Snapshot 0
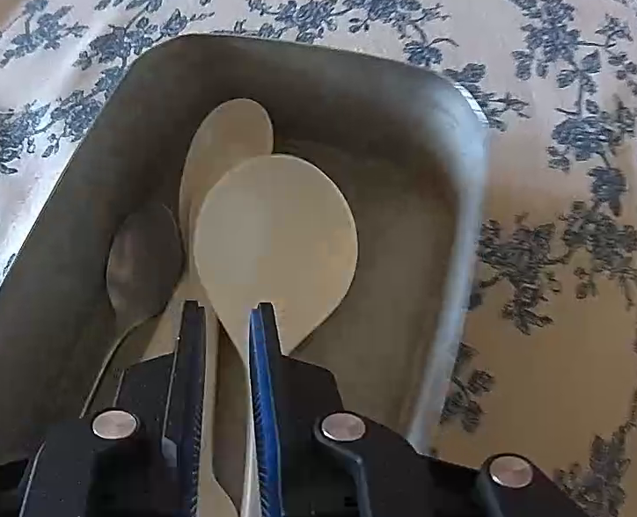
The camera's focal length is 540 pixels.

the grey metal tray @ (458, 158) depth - 177 millimetres
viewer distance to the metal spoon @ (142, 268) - 187 millimetres
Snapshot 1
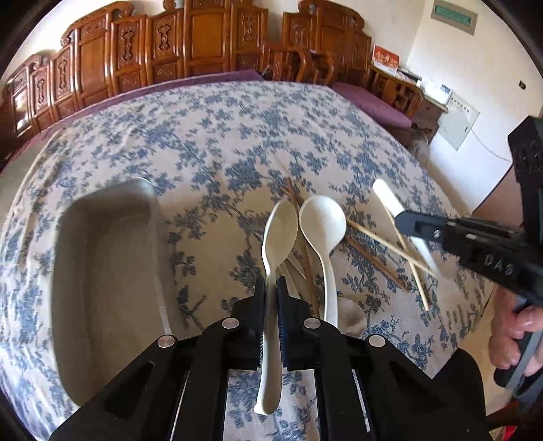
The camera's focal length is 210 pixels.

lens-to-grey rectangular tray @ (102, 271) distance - 168 millimetres
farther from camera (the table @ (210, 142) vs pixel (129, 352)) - the table @ (210, 142)
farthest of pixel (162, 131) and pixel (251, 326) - pixel (162, 131)
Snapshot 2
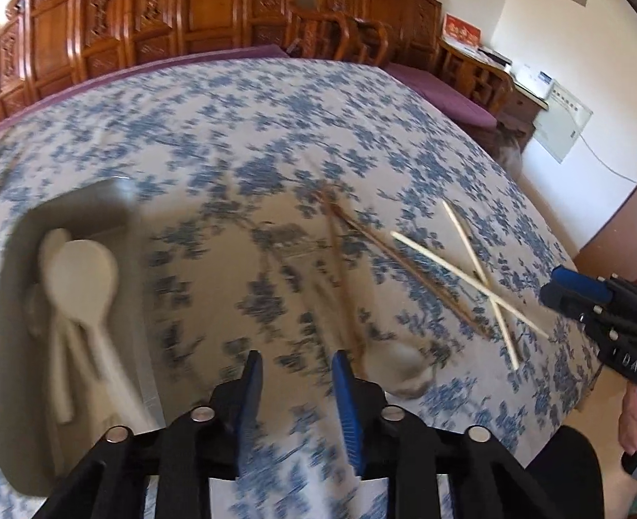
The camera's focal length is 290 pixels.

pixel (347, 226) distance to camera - 256 millimetres
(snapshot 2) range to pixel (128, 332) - 160 millimetres
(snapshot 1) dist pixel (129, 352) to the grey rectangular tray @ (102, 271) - 93 millimetres
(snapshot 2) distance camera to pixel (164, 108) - 347 millimetres
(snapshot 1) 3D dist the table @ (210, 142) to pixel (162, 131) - 114 millimetres
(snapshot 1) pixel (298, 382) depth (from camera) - 145 millimetres
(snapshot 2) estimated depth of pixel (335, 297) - 209 millimetres
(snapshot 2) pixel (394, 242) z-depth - 255 millimetres
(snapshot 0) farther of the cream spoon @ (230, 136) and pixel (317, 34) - pixel (317, 34)
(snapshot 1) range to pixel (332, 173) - 304 millimetres
